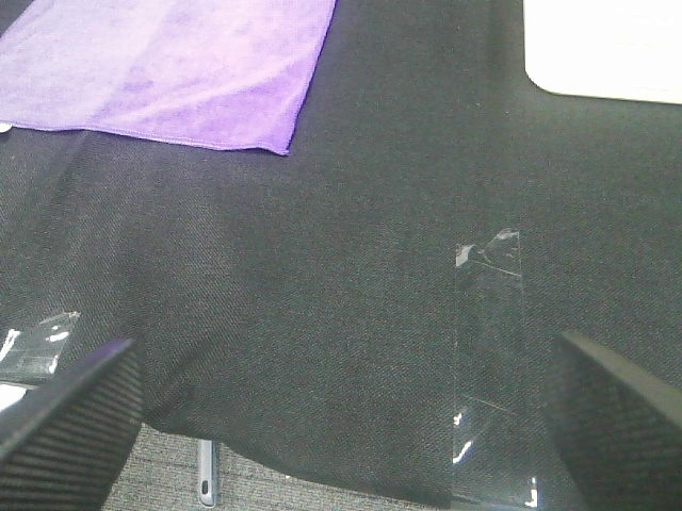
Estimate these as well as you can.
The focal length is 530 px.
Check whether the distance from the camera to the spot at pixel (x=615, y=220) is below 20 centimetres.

no

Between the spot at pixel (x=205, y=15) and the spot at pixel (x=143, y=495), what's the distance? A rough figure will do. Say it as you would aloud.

seventy-six centimetres

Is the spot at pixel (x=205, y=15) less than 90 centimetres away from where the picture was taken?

yes

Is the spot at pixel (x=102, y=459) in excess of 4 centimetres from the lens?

yes

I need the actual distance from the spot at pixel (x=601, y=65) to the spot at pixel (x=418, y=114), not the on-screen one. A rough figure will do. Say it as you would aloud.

seventeen centimetres

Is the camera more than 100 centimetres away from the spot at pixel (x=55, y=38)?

no

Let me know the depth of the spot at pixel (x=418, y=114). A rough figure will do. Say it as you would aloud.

forty-six centimetres

